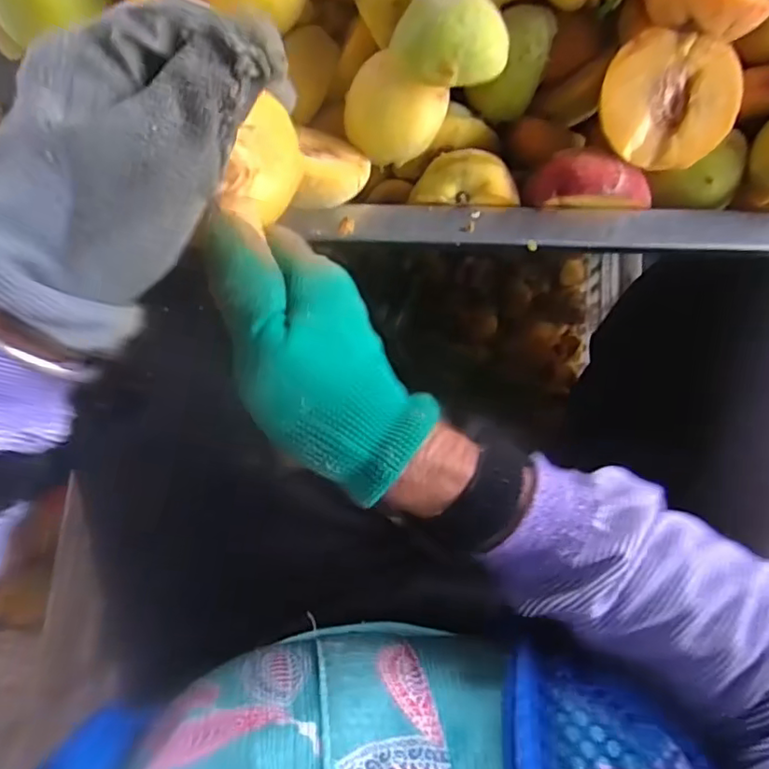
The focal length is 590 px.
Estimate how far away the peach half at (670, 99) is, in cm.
31.1
